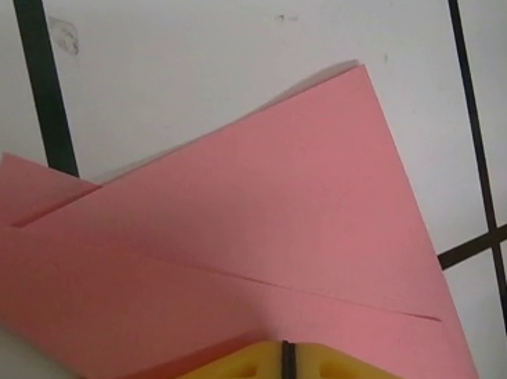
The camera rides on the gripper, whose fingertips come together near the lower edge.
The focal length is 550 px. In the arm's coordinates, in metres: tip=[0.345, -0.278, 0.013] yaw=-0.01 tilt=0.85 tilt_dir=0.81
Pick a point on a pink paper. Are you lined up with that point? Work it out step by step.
Pink paper: pixel (132, 320)
Where the gripper would land if lowered straight down: (274, 365)
Error right in the image ≈ -0.028 m
Error up in the image ≈ 0.011 m
Image right, in the arm's axes = (cos(yaw), sin(yaw)) = (cos(-0.01), sin(-0.01)) = (1.000, -0.010)
Image up, in the arm's axes = (-sin(yaw), cos(yaw)) = (0.010, 1.000)
Move = error right × image right + error up × image up = -0.028 × (1.000, -0.010) + 0.011 × (0.010, 1.000) = (-0.028, 0.011) m
Target = tip + move = (0.345, -0.278) + (-0.028, 0.011) = (0.317, -0.267) m
Distance to move = √((-0.028)² + 0.011²) = 0.030 m
Lined up (within 0.02 m)? 0.030 ≥ 0.02, so no
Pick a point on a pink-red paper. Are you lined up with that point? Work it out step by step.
Pink-red paper: pixel (291, 205)
Where the gripper would land if lowered straight down: (274, 365)
Error right in the image ≈ 0.001 m
Error up in the image ≈ 0.028 m
Image right, in the arm's axes = (cos(yaw), sin(yaw)) = (cos(-0.01), sin(-0.01)) = (1.000, -0.010)
Image up, in the arm's axes = (-sin(yaw), cos(yaw)) = (0.010, 1.000)
Move = error right × image right + error up × image up = 0.001 × (1.000, -0.010) + 0.028 × (0.010, 1.000) = (0.001, 0.028) m
Target = tip + move = (0.345, -0.278) + (0.001, 0.028) = (0.346, -0.250) m
Distance to move = √(0.001² + 0.028²) = 0.028 m
Lined up (within 0.02 m)? 0.028 ≥ 0.02, so no
